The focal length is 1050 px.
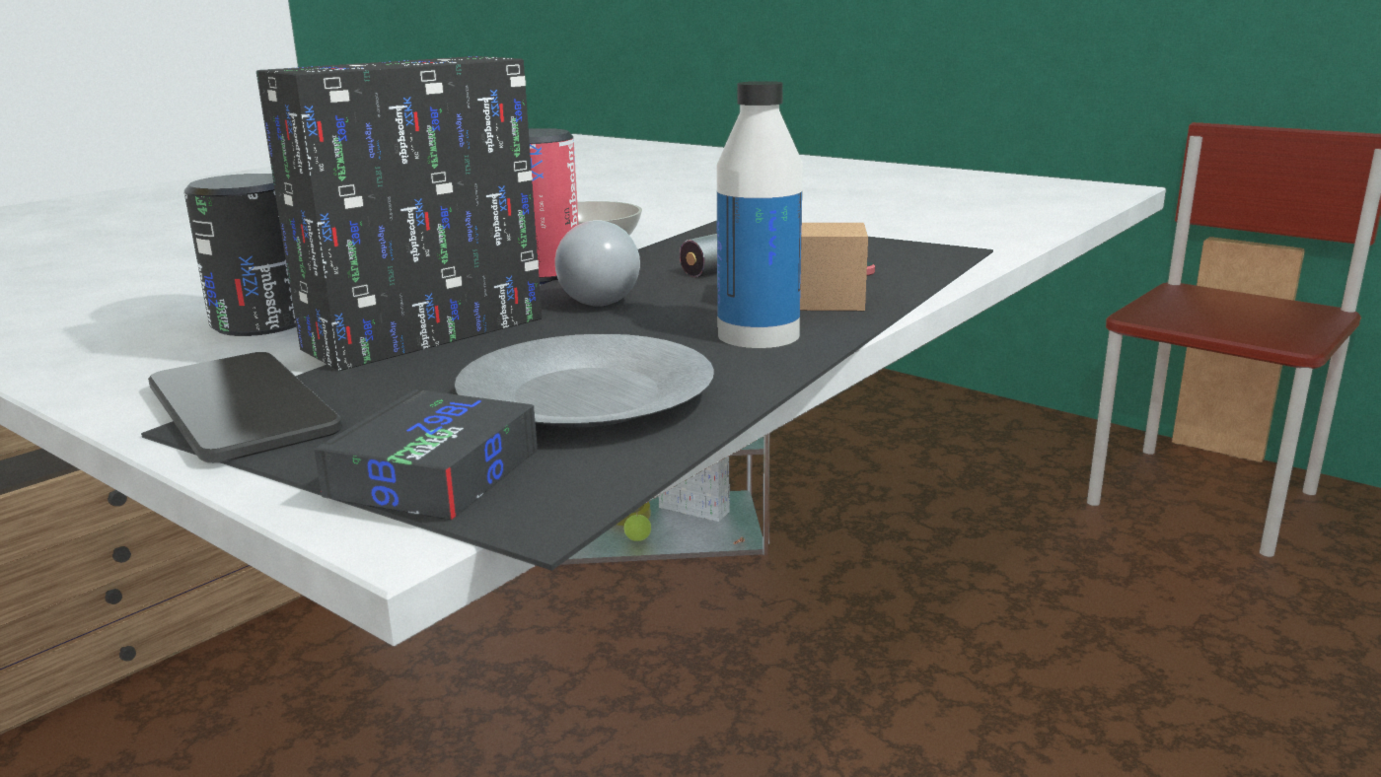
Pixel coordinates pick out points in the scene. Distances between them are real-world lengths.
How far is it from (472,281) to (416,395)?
0.629ft

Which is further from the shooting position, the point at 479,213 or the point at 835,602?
the point at 835,602

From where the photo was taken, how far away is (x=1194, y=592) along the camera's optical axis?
7.015 ft

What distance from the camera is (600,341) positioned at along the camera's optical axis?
702mm

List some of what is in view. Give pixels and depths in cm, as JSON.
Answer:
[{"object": "box", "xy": [402, 202], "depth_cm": 69.7}, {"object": "bottle", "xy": [759, 224], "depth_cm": 69.6}]

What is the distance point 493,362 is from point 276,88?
0.712 ft

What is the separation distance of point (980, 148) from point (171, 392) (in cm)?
270.5

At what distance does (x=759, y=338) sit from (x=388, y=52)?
4.48 metres

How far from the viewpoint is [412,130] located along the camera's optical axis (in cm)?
68.9

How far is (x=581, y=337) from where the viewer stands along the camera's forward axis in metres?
0.71

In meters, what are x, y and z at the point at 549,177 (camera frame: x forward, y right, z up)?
(0.872, -0.117, 0.175)

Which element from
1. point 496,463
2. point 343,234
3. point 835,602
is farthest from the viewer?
point 835,602

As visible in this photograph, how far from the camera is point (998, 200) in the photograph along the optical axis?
1219mm

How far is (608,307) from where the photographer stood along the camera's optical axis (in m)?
0.83

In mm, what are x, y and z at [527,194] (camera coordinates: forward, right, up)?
(762, -119, 141)

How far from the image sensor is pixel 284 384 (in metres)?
0.65

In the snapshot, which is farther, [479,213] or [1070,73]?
[1070,73]

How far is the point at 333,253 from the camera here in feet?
2.21
